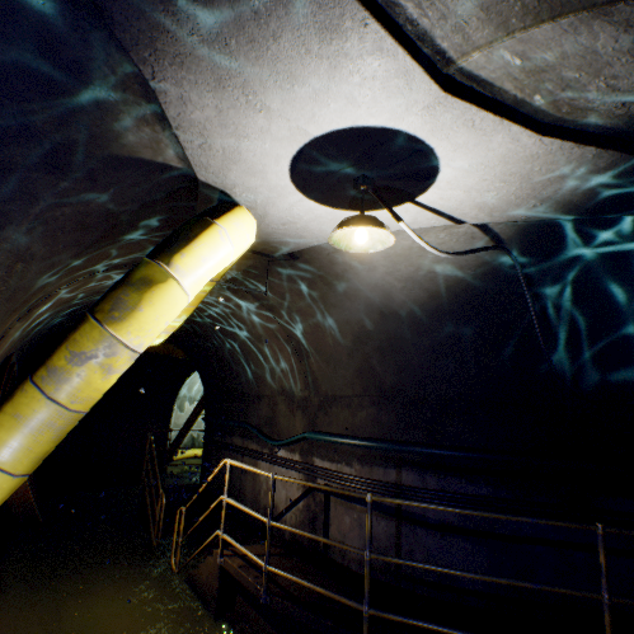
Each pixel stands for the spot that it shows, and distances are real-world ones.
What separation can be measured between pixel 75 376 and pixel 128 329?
40 centimetres

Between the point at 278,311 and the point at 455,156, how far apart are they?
12.9ft

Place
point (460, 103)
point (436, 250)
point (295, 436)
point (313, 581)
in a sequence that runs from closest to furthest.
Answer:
point (460, 103), point (436, 250), point (313, 581), point (295, 436)

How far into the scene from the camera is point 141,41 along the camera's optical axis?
2.04 metres

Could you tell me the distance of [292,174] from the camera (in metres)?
3.14

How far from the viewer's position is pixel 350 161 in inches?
116

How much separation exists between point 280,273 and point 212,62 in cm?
335

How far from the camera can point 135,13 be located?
189cm

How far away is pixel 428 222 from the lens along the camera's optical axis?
12.5ft

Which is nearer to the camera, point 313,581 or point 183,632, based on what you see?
point 313,581

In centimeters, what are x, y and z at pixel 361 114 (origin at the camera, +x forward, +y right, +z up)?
(249, 26, 123)

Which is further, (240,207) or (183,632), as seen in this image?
(183,632)

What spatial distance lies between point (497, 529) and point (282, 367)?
3951mm

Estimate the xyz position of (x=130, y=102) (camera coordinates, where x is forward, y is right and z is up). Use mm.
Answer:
(2541, -1194, 1366)

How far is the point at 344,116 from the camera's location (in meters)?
2.51

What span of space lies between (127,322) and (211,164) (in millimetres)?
1387

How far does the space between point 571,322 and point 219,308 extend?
5336 millimetres

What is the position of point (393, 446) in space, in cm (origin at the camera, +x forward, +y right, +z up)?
(519, 95, -164)

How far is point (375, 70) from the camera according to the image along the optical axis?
2170 millimetres

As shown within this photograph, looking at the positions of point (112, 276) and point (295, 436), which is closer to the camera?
point (112, 276)

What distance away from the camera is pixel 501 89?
2381mm

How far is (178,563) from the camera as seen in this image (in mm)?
6672

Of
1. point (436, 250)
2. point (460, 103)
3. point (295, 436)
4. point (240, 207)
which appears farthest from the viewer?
point (295, 436)
